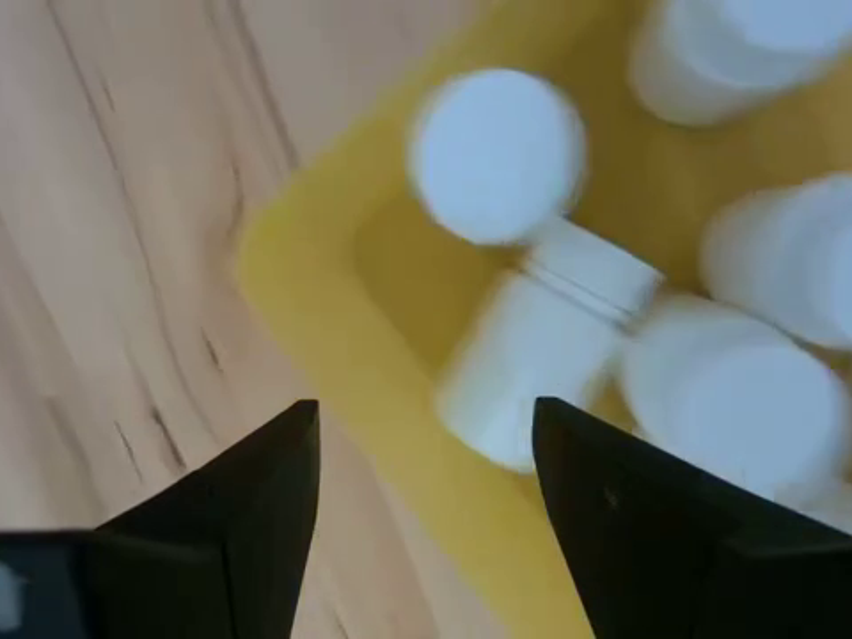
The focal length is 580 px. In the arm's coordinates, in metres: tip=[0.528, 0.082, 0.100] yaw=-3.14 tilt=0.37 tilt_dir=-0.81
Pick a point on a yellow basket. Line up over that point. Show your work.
Yellow basket: at (366, 286)
Spot straight below the gripper: (470, 372)
Offset right in the image ≈ -0.042 m
Offset up in the image ≈ 0.025 m
Image right, in the arm's axes = (cos(yaw), sin(yaw)) = (cos(-3.14), sin(-3.14)) = (-1.000, -0.002)
Image up, in the arm's axes = (-sin(yaw), cos(yaw)) = (0.002, -1.000)
Move = offset right · image right + offset up · image up = -0.042 · (-1.000, -0.002) + 0.025 · (0.002, -1.000) = (0.042, -0.025) m
New position = tip + move = (0.528, 0.082) + (0.042, -0.025) = (0.570, 0.057) m
Length of the move = √(0.042² + (-0.025)²) = 0.049 m
Lined up before the move (within 0.02 m)? 0.049 ≥ 0.02, so no
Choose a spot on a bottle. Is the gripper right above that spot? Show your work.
Bottle: at (540, 352)
Spot straight below the gripper: (470, 372)
Offset right in the image ≈ 0.020 m
Offset up in the image ≈ 0.007 m
Image right, in the arm's axes = (cos(yaw), sin(yaw)) = (cos(-3.14), sin(-3.14)) = (-1.000, -0.002)
Image up, in the arm's axes = (-sin(yaw), cos(yaw)) = (0.002, -1.000)
Move = offset right · image right + offset up · image up = 0.020 · (-1.000, -0.002) + 0.007 · (0.002, -1.000) = (-0.020, -0.007) m
New position = tip + move = (0.528, 0.082) + (-0.020, -0.007) = (0.508, 0.075) m
Length of the move = √((-0.020)² + (-0.007)²) = 0.021 m
Lined up (within 0.02 m)? 0.021 ≥ 0.02, so no
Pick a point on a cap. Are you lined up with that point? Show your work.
Cap: at (496, 162)
Spot straight below the gripper: (470, 372)
Offset right in the image ≈ 0.009 m
Offset up in the image ≈ 0.053 m
Image right, in the arm's axes = (cos(yaw), sin(yaw)) = (cos(-3.14), sin(-3.14)) = (-1.000, -0.002)
Image up, in the arm's axes = (-sin(yaw), cos(yaw)) = (0.002, -1.000)
Move = offset right · image right + offset up · image up = 0.009 · (-1.000, -0.002) + 0.053 · (0.002, -1.000) = (-0.009, -0.053) m
New position = tip + move = (0.528, 0.082) + (-0.009, -0.053) = (0.519, 0.029) m
Length of the move = √((-0.009)² + (-0.053)²) = 0.054 m
Lined up (within 0.02 m)? 0.054 ≥ 0.02, so no
